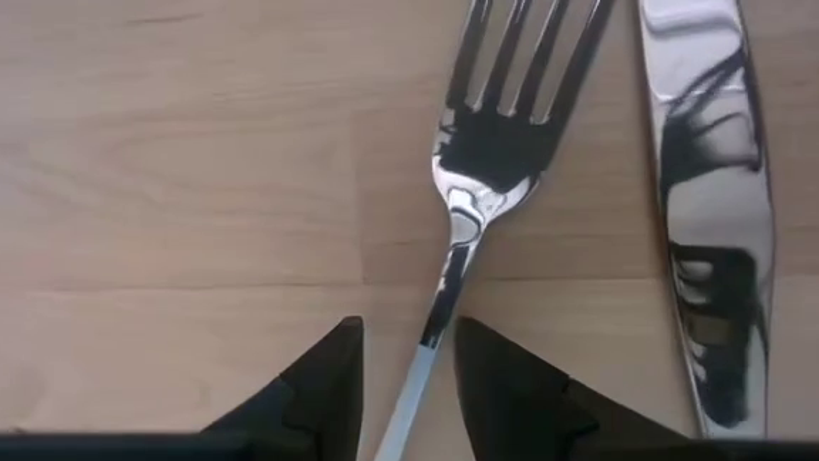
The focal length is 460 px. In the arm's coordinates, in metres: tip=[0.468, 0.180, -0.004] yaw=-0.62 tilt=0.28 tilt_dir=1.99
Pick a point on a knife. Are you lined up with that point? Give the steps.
Knife: pixel (703, 87)
Spot straight below the gripper: (413, 334)
Offset right in the picture ≈ 0.053 m
Offset up in the picture ≈ 0.054 m
Picture right, in the arm's axes = (cos(yaw), sin(yaw)) = (cos(-0.62), sin(-0.62)) = (0.814, -0.581)
Picture up, in the arm's axes = (-sin(yaw), cos(yaw)) = (0.581, 0.814)
Move = offset right · picture right + offset up · picture up = 0.053 · (0.814, -0.581) + 0.054 · (0.581, 0.814) = (0.075, 0.013) m
Target = tip + move = (0.468, 0.180) + (0.075, 0.013) = (0.543, 0.193) m
Length of the move = √(0.075² + 0.013²) = 0.076 m
Lined up (within 0.02 m)? 0.076 ≥ 0.02, so no
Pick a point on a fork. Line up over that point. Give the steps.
Fork: pixel (494, 148)
Spot straight below the gripper: (413, 334)
Offset right in the picture ≈ 0.016 m
Offset up in the picture ≈ 0.042 m
Picture right, in the arm's axes = (cos(yaw), sin(yaw)) = (cos(-0.62), sin(-0.62)) = (0.814, -0.581)
Picture up, in the arm's axes = (-sin(yaw), cos(yaw)) = (0.581, 0.814)
Move = offset right · picture right + offset up · picture up = 0.016 · (0.814, -0.581) + 0.042 · (0.581, 0.814) = (0.037, 0.025) m
Target = tip + move = (0.468, 0.180) + (0.037, 0.025) = (0.505, 0.205) m
Length of the move = √(0.037² + 0.025²) = 0.045 m
Lined up to begin with (within 0.02 m)? 0.045 ≥ 0.02, so no
